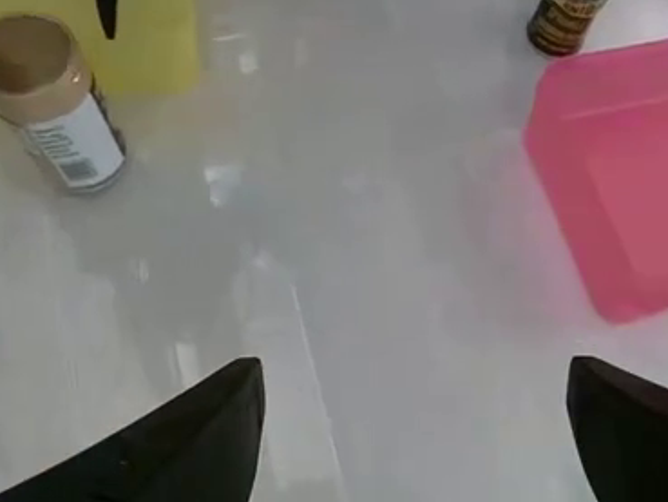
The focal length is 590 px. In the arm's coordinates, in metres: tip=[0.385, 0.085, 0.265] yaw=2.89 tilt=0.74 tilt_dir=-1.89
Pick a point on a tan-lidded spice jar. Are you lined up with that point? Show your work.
Tan-lidded spice jar: pixel (26, 67)
Where the gripper would land if lowered vertically: (356, 476)
Offset right in the picture: about -0.184 m
Offset up in the picture: about 0.198 m
Picture right, in the arm's axes = (cos(yaw), sin(yaw)) = (cos(2.89), sin(2.89)) = (-0.969, 0.249)
Picture up, in the arm's axes = (-sin(yaw), cos(yaw)) = (-0.249, -0.969)
Move = offset right * picture right + offset up * picture up = -0.184 * (-0.969, 0.249) + 0.198 * (-0.249, -0.969) = (0.129, -0.238) m
New position = tip + move = (0.385, 0.085) + (0.129, -0.238) = (0.514, -0.153) m
Distance to move = sqrt(0.129^2 + (-0.238)^2) = 0.271 m
Lined up (within 0.02 m)? 0.271 >= 0.02, so no
